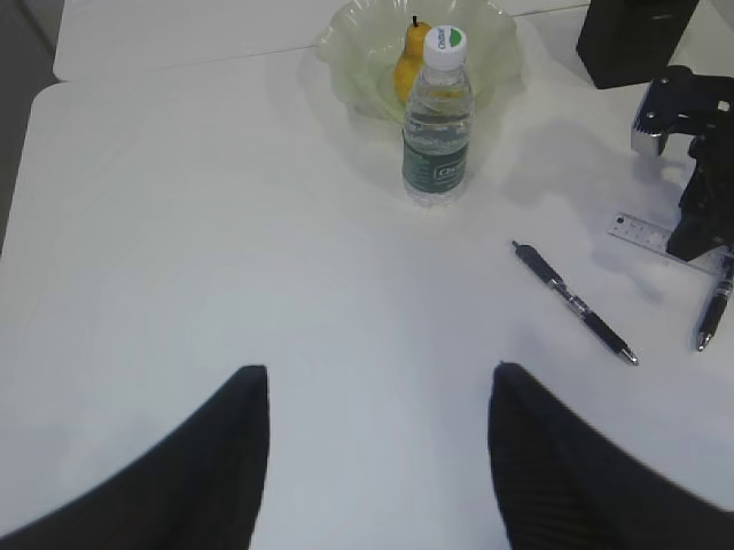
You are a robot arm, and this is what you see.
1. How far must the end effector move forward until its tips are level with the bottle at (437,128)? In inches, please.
Around 14.7 inches
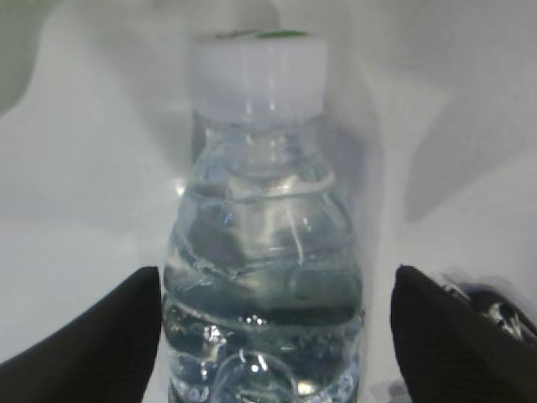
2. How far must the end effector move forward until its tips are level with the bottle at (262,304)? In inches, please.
Around 0.2 inches
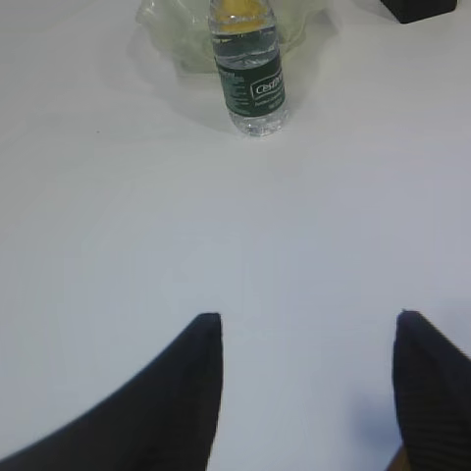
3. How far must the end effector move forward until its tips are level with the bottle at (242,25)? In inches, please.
Around 13.0 inches
